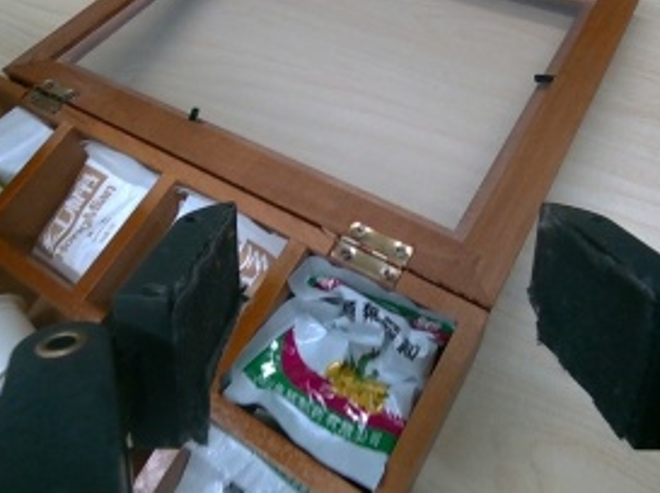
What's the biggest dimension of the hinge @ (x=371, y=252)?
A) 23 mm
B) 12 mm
A
